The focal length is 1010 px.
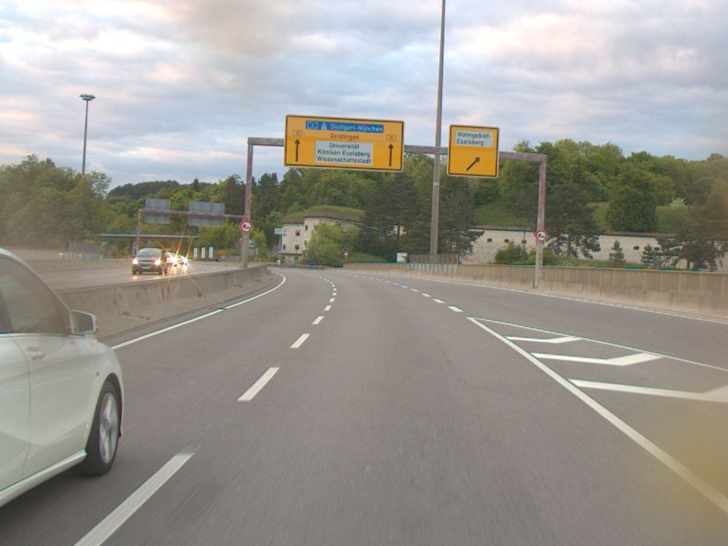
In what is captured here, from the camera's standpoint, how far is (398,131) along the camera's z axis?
49.1 meters

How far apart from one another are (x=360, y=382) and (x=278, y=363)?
90.7 inches

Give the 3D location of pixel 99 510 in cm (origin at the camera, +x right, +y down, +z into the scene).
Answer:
(-160, 137, 629)

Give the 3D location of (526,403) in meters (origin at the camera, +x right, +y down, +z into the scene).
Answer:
(1.72, 1.31, 10.58)

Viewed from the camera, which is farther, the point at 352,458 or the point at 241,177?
the point at 241,177

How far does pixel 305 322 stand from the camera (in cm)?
2280

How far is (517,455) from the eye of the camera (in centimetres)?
794

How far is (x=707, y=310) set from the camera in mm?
27995

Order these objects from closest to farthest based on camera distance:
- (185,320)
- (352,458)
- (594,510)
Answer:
1. (594,510)
2. (352,458)
3. (185,320)

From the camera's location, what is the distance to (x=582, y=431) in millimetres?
9021

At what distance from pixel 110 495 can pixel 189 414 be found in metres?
3.13

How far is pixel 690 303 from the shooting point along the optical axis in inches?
1190

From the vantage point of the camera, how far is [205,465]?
759cm

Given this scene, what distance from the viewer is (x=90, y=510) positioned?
6.28 meters

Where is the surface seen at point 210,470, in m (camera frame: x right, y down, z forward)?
(-1.11, 1.37, 7.47)

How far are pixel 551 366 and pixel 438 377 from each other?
2.16 metres

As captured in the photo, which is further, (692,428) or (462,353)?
(462,353)

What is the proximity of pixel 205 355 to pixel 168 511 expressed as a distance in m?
9.09

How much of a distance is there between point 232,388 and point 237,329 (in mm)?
8608

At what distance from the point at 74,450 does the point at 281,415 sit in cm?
360

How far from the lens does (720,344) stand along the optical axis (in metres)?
17.9

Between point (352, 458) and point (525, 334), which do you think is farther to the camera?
point (525, 334)

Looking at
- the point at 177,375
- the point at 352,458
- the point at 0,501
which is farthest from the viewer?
the point at 177,375
